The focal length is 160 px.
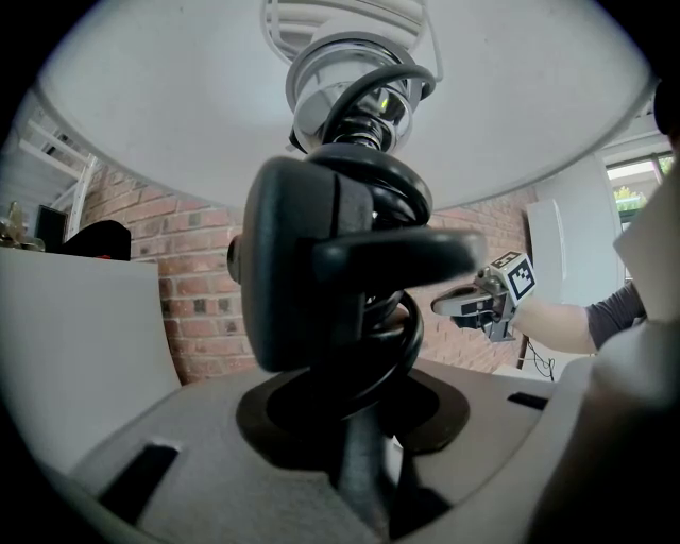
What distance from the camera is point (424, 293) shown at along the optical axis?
1.791 feet

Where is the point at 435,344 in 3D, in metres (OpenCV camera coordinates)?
(0.374, 0.296, 0.568)

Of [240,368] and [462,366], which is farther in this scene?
[462,366]

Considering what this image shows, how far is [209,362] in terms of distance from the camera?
0.349 metres

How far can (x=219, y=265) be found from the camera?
367mm

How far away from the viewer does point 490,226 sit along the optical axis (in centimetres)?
70.0

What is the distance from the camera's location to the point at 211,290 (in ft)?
1.181

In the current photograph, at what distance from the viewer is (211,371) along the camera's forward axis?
0.349m

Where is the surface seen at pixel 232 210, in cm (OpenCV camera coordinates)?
(-30.3, -16.8, 37.5)

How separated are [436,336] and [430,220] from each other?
18.04 inches

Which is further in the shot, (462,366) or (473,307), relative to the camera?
(462,366)

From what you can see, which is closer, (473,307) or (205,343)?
(473,307)

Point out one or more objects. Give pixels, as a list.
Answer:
- shade (159, 128)

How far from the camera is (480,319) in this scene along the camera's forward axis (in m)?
0.238

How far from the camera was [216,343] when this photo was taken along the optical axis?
35.9 cm

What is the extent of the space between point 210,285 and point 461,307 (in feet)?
1.855

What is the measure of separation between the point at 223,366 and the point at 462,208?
109.8 centimetres

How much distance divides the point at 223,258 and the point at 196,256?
8.5 centimetres
